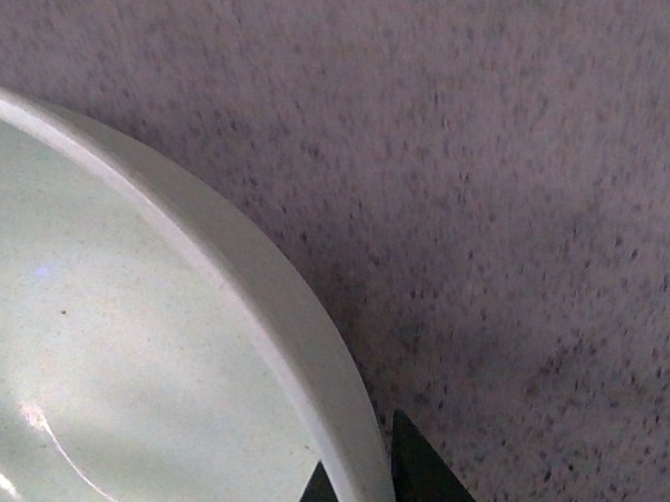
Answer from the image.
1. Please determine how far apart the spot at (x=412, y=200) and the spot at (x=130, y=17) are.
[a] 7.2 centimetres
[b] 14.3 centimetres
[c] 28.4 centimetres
b
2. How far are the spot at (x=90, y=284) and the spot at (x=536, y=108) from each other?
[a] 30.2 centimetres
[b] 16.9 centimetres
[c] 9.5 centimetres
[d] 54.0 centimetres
b
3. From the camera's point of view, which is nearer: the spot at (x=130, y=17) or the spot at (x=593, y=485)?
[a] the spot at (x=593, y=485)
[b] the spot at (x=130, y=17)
a
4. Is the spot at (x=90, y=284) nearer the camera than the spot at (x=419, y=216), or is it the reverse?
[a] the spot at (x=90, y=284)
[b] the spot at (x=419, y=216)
a
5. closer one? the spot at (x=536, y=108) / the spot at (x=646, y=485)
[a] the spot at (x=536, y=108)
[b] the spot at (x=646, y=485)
b
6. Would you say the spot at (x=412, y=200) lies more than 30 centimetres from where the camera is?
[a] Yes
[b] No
b
